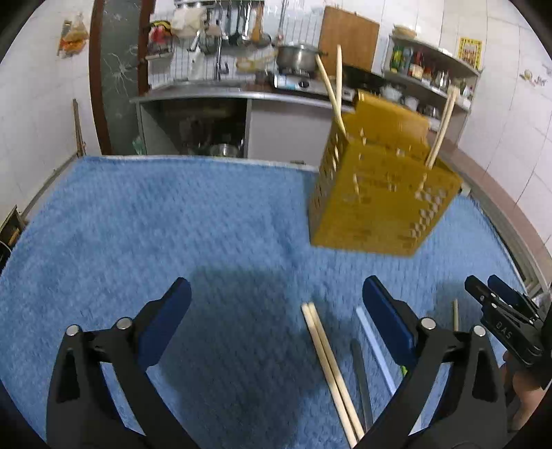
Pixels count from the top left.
- Which sits further from the lens, the spot at pixel [215, 355] or the spot at pixel [161, 72]?
- The spot at pixel [161, 72] is deeper.
- Where along the depth axis is the spot at pixel [277, 377], counting from the camera? I need it in cm.
- Roughly 13.4 cm from the viewpoint.
- How far away from the viewer does the spot at pixel [153, 86] sit? I need it in cm.
- I'd estimate 117.3 cm.
- Camera distance of the spot at pixel [234, 368]? I need it in cm.
- Maybe 13.5 cm.
- What's the range from the camera to the spot at pixel [182, 217]? I need it in cm.
- The spot at pixel [182, 217] sits about 24.2 cm away.
- What distance is the spot at pixel [256, 140] from the camera at? I need it in cm.
- It's 108.3 cm away.
